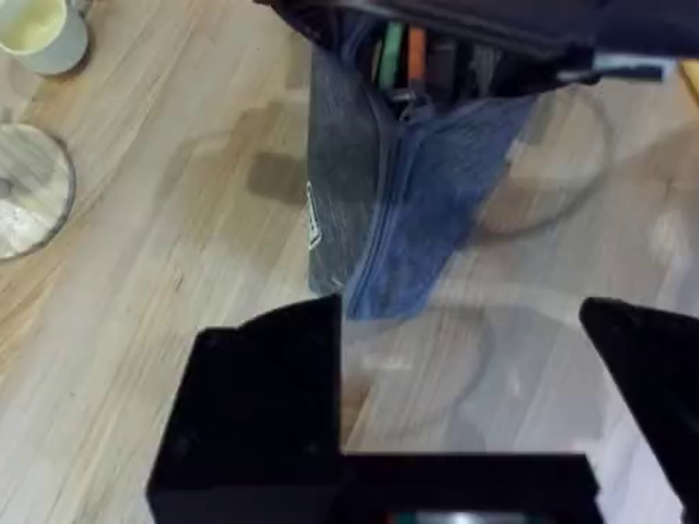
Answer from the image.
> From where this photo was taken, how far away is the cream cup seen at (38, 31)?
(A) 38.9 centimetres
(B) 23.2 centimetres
A
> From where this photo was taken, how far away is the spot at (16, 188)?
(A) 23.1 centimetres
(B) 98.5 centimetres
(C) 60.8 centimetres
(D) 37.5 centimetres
D
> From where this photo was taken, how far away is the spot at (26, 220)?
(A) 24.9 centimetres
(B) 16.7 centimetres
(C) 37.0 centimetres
C
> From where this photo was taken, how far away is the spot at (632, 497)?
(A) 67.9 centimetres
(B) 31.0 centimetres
B
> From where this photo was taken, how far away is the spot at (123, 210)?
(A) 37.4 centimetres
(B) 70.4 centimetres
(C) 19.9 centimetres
A
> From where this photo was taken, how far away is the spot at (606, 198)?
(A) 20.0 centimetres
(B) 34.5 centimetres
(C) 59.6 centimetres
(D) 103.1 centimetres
B
